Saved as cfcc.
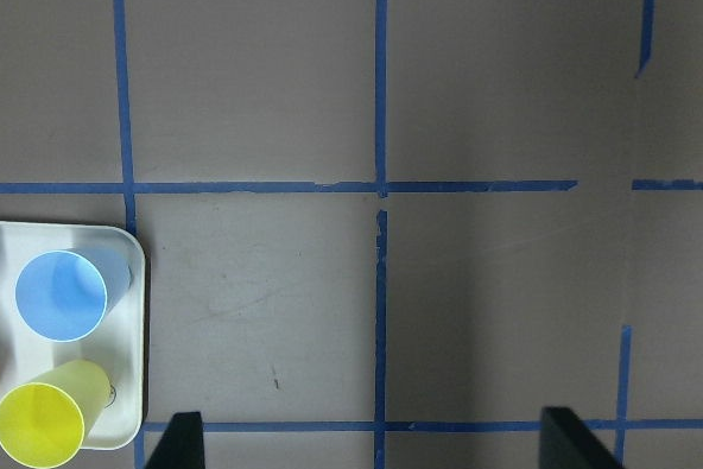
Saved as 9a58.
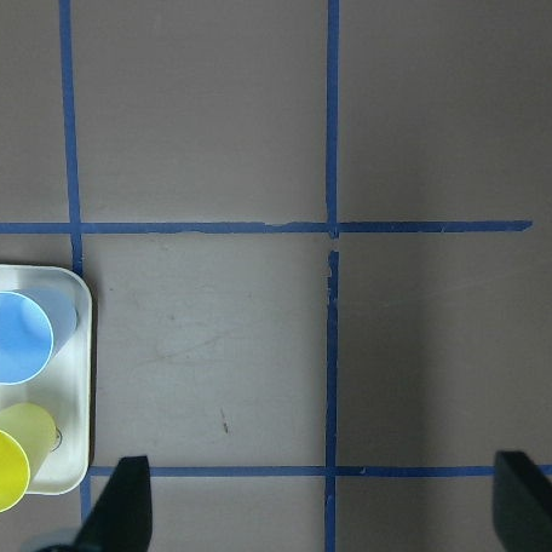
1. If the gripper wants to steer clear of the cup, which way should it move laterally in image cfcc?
Right
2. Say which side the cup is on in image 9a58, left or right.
Left
